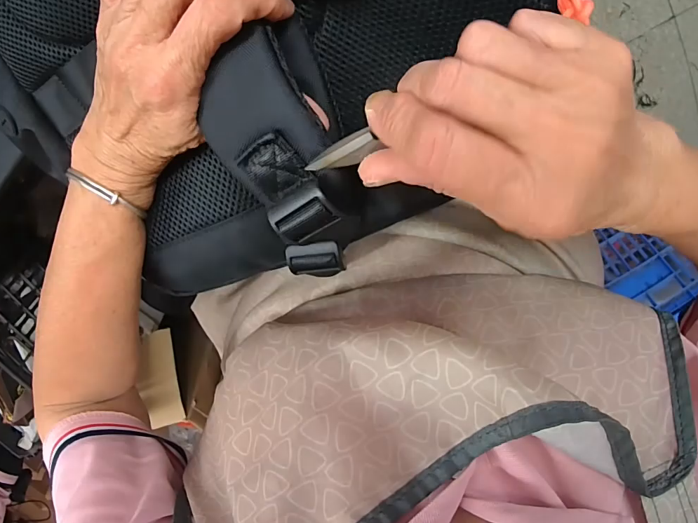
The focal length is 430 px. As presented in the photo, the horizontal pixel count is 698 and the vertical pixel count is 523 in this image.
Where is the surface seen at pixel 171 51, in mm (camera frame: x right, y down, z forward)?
(-69, -80, 143)

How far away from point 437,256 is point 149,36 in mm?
224

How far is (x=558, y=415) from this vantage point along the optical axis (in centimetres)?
14.1

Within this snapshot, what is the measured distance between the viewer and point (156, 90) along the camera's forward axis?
0.496 feet

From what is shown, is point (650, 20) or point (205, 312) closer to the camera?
point (205, 312)

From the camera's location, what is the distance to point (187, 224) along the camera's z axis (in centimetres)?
24.9

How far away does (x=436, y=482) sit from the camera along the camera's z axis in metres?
0.17

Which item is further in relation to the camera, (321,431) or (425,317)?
(425,317)

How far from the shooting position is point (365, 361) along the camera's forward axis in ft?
0.65

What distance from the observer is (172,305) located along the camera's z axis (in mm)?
305

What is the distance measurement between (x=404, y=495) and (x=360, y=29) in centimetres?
21.0

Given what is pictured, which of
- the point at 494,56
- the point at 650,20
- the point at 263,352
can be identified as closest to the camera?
the point at 494,56

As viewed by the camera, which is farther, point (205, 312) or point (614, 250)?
point (614, 250)

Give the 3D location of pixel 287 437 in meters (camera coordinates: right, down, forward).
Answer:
(-0.028, 0.081, 0.184)

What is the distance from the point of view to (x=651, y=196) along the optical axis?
0.506 ft

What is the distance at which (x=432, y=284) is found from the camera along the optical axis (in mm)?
255

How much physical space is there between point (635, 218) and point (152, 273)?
0.912 ft

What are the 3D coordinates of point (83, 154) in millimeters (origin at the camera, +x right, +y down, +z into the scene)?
(-148, -56, 201)

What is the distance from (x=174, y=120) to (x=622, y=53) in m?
0.18

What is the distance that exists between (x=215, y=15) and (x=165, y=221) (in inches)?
5.88

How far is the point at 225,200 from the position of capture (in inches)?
9.51

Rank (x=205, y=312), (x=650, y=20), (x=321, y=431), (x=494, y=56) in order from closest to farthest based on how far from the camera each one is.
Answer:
(x=494, y=56), (x=321, y=431), (x=205, y=312), (x=650, y=20)

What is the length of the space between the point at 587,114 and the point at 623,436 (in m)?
0.12
